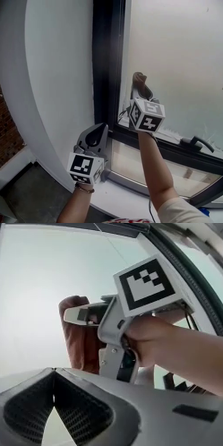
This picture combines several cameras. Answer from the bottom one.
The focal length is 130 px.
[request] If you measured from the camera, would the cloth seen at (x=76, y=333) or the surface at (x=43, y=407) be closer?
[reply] The surface at (x=43, y=407).
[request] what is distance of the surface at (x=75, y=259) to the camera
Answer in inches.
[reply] Roughly 16.8 in.
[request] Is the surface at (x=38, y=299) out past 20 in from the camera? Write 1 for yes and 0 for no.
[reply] 0
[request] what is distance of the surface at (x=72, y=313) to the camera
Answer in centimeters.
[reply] Roughly 22.1 cm.
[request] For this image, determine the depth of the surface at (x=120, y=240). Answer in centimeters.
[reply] Roughly 66.7 cm.
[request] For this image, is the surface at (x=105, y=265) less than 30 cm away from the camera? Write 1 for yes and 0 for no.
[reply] 0
